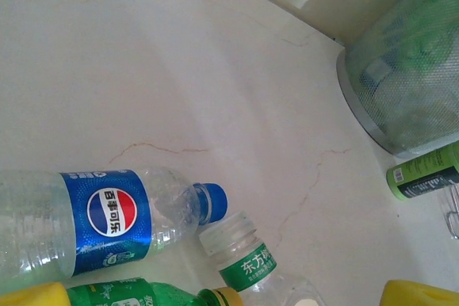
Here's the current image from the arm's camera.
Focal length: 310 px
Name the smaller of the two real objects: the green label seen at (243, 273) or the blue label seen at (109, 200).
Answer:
The green label
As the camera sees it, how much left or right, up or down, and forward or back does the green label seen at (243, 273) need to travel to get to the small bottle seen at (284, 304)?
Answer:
26 millimeters to the right / 18 millimeters down / 8 millimeters back
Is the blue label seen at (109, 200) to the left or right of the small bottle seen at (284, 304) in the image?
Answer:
Left
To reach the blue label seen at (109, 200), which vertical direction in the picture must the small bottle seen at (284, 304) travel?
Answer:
Up
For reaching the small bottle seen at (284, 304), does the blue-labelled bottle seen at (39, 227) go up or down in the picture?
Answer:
Down
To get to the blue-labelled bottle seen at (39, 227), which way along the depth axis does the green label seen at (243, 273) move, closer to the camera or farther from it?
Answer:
Closer
